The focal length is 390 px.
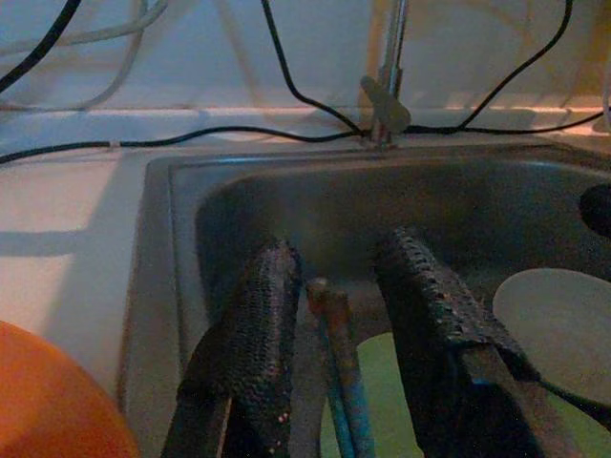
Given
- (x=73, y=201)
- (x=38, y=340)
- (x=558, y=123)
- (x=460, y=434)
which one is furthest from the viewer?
(x=558, y=123)

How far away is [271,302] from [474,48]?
0.521 m

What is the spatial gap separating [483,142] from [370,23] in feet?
0.692

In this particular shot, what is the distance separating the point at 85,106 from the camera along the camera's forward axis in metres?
0.379

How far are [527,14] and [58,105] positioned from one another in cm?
54.5

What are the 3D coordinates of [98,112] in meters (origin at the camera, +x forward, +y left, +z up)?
(0.379, 0.209, 0.117)

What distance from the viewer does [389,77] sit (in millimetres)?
417

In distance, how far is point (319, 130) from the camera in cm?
45.0

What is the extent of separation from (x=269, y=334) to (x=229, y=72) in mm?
391

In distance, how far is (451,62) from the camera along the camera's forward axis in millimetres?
483

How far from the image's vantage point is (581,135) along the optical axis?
549 mm

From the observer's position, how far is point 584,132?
0.564 m

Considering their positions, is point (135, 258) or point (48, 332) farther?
point (135, 258)

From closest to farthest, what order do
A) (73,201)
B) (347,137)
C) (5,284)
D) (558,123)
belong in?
(5,284)
(73,201)
(347,137)
(558,123)

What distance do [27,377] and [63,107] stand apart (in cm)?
33.3

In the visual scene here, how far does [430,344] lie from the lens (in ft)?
0.220

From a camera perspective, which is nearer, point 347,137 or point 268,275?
point 268,275

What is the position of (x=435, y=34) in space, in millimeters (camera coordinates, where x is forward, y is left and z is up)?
(456, -150, 233)

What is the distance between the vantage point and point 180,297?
0.184m

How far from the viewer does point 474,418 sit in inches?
2.39

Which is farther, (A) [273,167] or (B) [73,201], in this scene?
(A) [273,167]

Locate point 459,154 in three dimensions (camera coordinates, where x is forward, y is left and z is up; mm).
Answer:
(443, -173, 87)
